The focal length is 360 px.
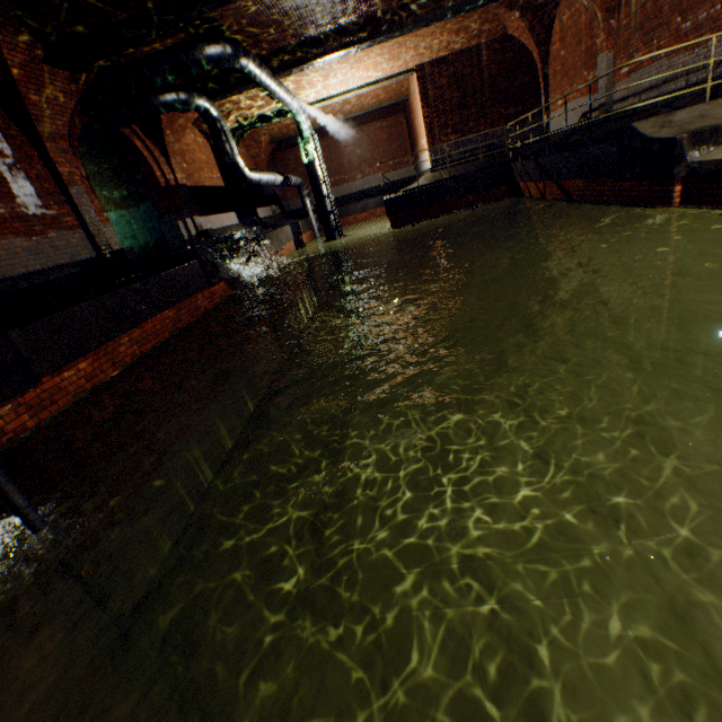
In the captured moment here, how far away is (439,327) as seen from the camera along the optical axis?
1455 cm

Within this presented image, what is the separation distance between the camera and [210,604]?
19.0 ft

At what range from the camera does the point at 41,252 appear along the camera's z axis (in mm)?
7512

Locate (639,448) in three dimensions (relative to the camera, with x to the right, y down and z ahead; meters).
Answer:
(5.04, 1.59, 6.55)

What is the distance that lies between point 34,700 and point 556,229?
1362 cm

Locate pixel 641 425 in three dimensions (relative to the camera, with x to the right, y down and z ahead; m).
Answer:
(5.30, 1.23, 6.83)

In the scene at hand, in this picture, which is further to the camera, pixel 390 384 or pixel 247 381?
pixel 390 384

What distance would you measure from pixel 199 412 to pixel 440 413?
5933mm

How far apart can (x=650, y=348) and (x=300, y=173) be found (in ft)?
80.3

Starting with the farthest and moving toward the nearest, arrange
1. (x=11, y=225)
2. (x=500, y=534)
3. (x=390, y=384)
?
(x=390, y=384), (x=11, y=225), (x=500, y=534)

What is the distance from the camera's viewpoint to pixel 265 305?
42.5ft

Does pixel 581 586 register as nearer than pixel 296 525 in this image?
Yes

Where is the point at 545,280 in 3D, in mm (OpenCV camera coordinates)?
(6618, -2894, 12953)

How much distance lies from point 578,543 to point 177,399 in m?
7.56

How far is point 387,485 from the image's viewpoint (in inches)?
311

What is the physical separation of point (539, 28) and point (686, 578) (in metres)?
17.5

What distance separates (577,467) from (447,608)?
361cm

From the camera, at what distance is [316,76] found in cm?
1360

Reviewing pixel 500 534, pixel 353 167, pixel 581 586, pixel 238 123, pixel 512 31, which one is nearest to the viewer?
pixel 581 586

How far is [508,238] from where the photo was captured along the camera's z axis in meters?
15.2

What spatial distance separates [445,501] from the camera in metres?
7.14

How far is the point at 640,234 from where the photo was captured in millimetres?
7383

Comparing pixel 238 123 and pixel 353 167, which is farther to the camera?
pixel 353 167
